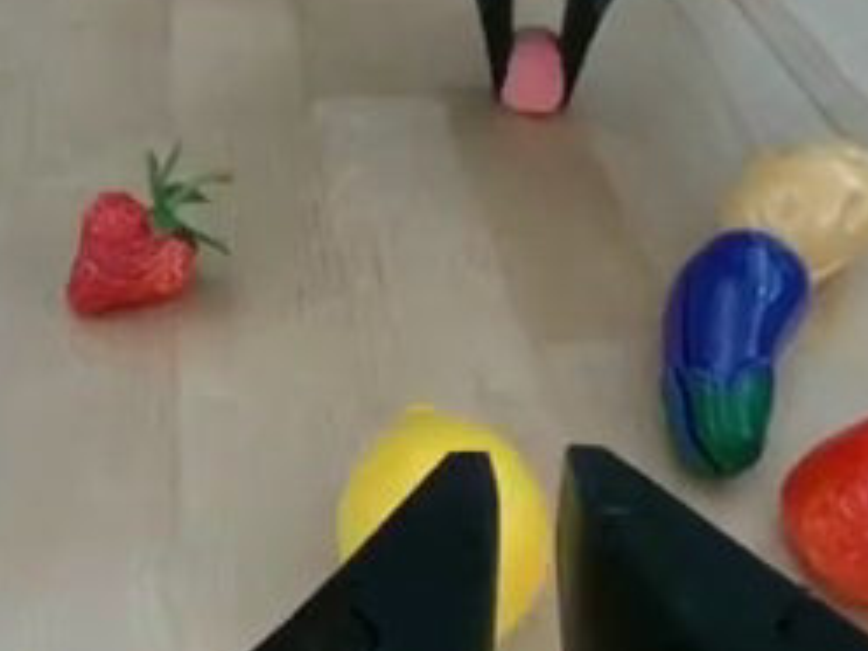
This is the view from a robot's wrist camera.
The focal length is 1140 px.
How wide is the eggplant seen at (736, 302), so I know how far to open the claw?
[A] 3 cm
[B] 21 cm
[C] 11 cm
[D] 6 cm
A
